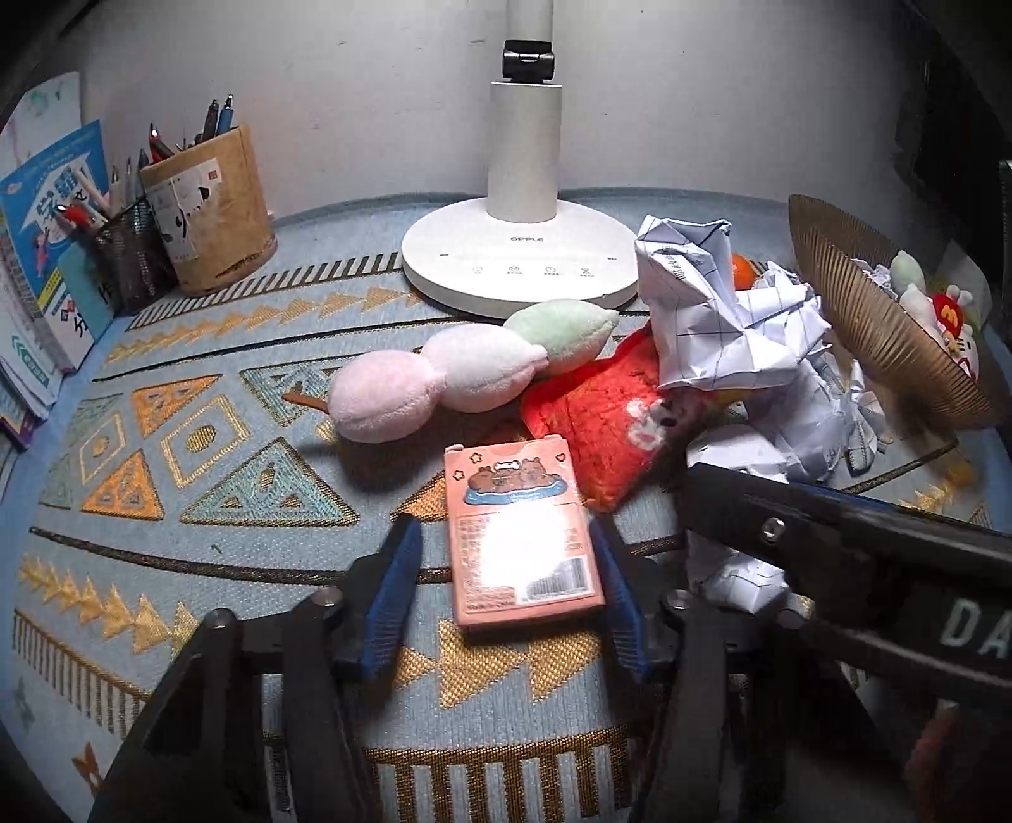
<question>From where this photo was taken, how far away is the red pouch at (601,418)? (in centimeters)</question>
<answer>12.7</answer>
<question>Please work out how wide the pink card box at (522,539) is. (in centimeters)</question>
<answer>3.9</answer>
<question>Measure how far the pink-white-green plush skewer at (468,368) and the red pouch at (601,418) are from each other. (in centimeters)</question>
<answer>4.7</answer>
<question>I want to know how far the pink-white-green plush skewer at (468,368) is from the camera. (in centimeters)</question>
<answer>12.3</answer>
